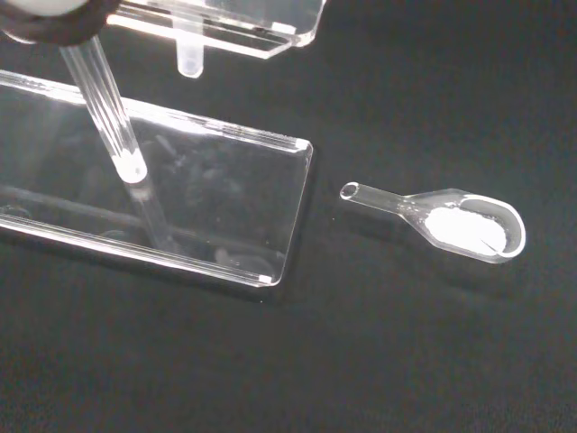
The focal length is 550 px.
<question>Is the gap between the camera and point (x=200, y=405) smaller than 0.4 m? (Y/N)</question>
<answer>Y</answer>
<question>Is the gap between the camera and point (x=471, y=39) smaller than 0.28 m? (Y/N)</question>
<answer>N</answer>
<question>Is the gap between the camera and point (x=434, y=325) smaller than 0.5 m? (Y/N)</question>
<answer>Y</answer>
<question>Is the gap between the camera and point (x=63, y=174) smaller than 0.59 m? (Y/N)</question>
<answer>Y</answer>
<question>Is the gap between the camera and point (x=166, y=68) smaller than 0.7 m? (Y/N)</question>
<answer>Y</answer>
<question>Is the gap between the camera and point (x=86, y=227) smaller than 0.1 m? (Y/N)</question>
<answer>N</answer>
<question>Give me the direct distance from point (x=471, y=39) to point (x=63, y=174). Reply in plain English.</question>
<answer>The vector from point (x=471, y=39) to point (x=63, y=174) has a length of 0.29 m.</answer>
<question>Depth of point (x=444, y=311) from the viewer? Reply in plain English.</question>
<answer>The camera is separated from point (x=444, y=311) by 0.31 m.</answer>
